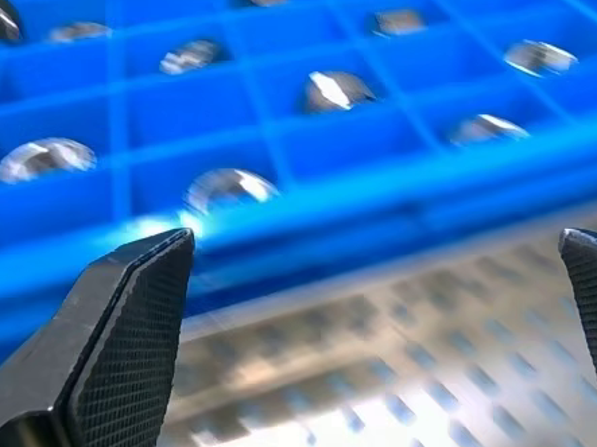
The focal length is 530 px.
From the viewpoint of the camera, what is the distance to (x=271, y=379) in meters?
0.170

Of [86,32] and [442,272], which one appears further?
[86,32]

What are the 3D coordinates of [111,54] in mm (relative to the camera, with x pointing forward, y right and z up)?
(242, -87, 79)

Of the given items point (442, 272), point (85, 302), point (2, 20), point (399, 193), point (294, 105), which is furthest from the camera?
point (294, 105)

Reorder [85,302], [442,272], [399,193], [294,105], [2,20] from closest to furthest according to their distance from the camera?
[85,302]
[2,20]
[399,193]
[442,272]
[294,105]

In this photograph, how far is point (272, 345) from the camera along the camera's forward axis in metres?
0.175

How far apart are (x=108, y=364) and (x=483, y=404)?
0.131m

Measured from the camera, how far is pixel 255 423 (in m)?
0.162

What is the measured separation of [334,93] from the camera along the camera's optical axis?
0.699 ft

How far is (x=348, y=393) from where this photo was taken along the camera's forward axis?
0.167m

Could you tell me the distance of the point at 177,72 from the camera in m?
0.234

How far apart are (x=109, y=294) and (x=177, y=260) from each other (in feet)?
0.077

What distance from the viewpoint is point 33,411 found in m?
0.058

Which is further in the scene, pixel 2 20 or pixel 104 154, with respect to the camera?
pixel 104 154

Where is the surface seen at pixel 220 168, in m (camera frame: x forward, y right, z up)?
(0.194, -0.028, 0.020)

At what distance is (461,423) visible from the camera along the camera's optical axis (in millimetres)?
161

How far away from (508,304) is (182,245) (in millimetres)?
128

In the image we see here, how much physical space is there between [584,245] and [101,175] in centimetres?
15.0

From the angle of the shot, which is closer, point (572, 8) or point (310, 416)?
point (310, 416)

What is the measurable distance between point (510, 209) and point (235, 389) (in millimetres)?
107

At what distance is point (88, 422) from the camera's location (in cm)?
6.3

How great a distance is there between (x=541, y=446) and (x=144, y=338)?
0.129m

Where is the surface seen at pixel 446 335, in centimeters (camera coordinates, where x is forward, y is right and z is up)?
(17.7, 4.9, -3.7)
